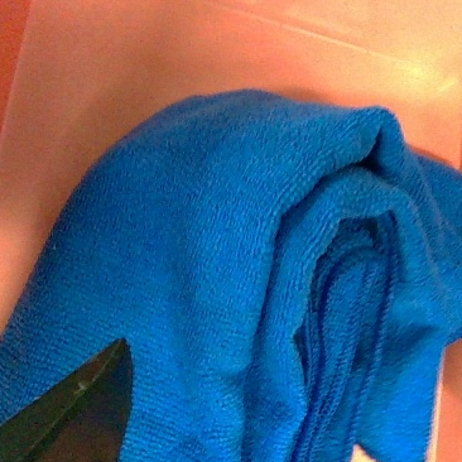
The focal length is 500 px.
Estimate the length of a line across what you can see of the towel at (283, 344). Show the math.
Physical size ≈ 16.6 cm
Edge pixels: (50, 236), (434, 415)
Size in the image = √((434 − 50)² + (415 − 236)²) = 424 px
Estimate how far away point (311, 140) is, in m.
0.171
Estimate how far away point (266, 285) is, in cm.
16.7
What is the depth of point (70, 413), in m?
0.078
